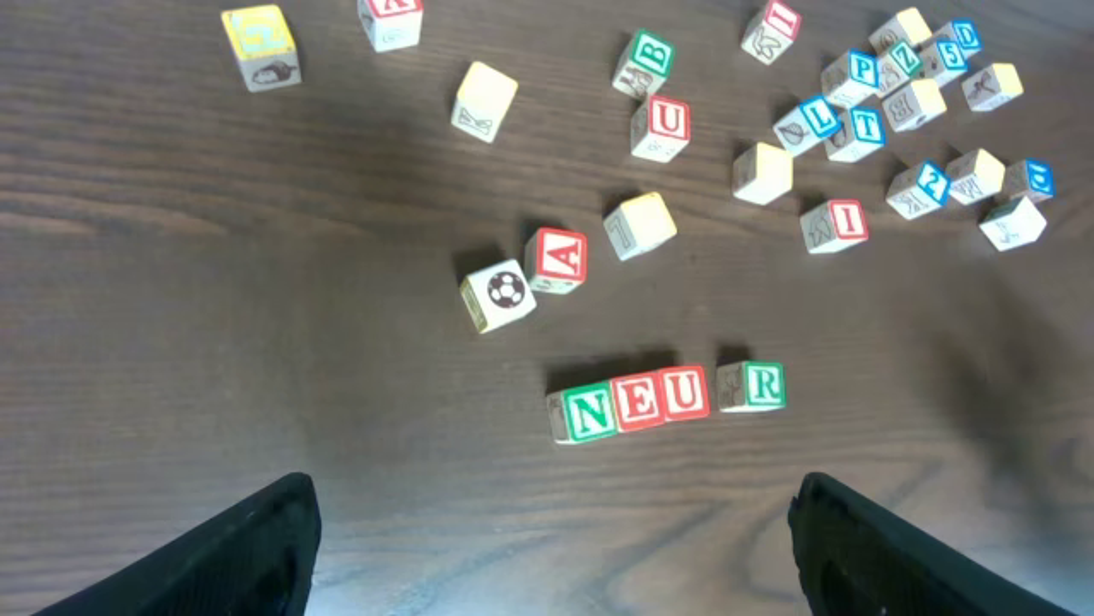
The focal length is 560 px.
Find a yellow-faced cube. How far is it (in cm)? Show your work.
Pixel: (764, 163)
Edges: (762, 144), (762, 204)
Size in the image = 204 − 144 = 60 px
True size ≈ 4.3 cm
Distance = focal length × true size / size in the image = 560 × 4.3 / 60 = 40.1 cm
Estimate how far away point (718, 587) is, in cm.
33.8
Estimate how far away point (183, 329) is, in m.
0.28
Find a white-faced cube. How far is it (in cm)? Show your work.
Pixel: (917, 195)
Edges: (907, 170), (929, 213)
Size in the image = √((929 − 907)² + (213 − 170)²) = 48 px
True size ≈ 3.9 cm
Distance = focal length × true size / size in the image = 560 × 3.9 / 48 = 45.5 cm
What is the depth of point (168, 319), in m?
0.28
